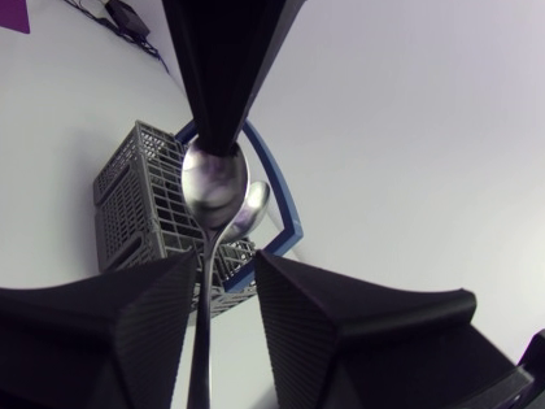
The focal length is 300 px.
Give me the range from the camera to the basket at (x=138, y=183).
Options: 285 millimeters | 476 millimeters
285 millimeters
Need depth of the spot at (x=209, y=212) from the camera.
Options: 26 millimeters | 245 millimeters | 55 millimeters | 116 millimeters
116 millimeters
Give me the depth of the spoon bowl at (x=213, y=178).
Options: 54 millimeters | 116 millimeters
116 millimeters
Can you tell if the spot at (x=314, y=249) is more than 500 millimeters away from the camera?
Options: Yes | No
Yes
